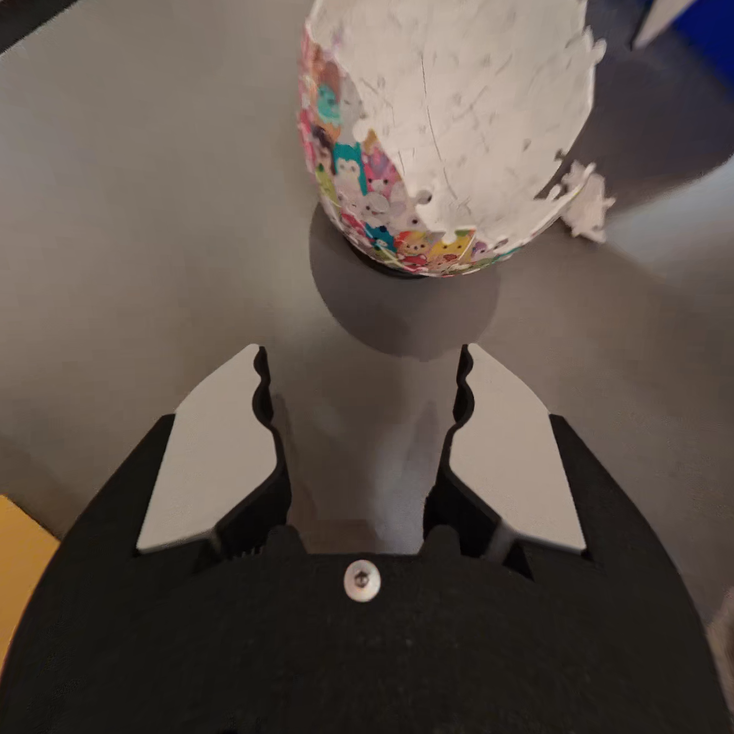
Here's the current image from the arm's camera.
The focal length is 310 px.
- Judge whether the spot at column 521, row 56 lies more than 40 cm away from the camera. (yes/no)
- no
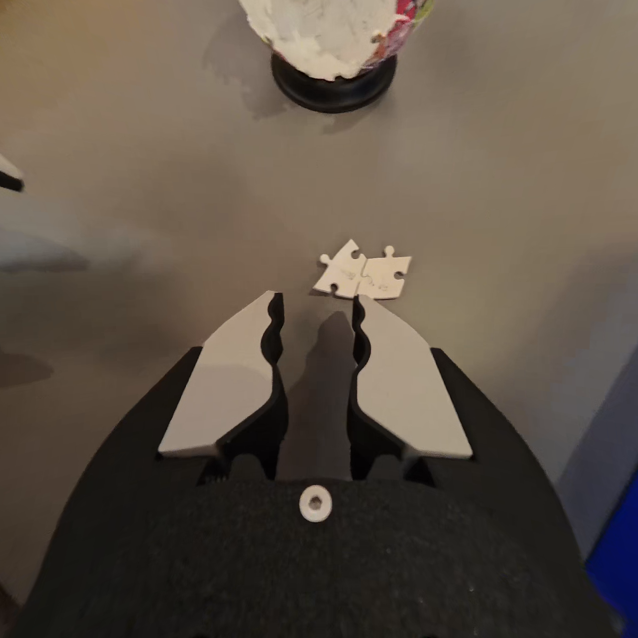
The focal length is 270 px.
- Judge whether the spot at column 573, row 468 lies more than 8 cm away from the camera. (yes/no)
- yes
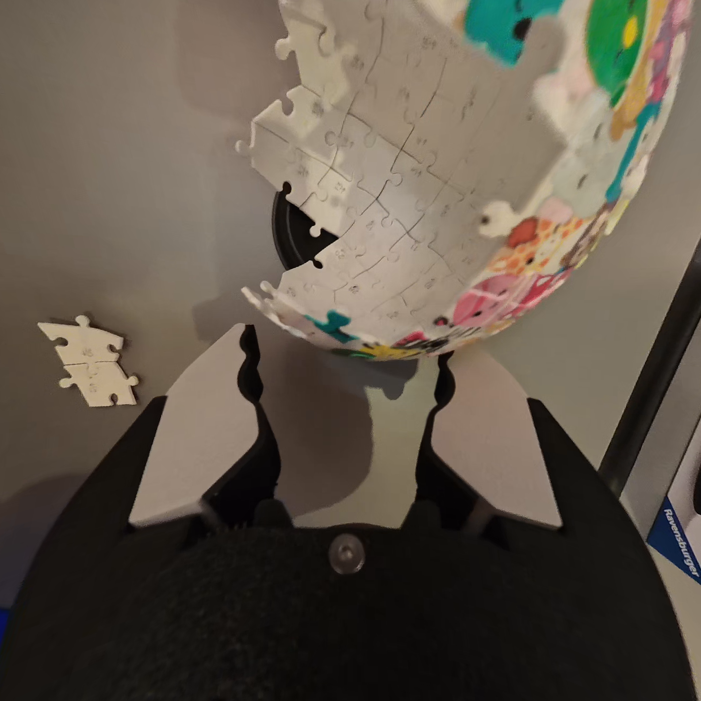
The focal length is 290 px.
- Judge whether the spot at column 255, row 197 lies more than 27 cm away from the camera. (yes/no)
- no
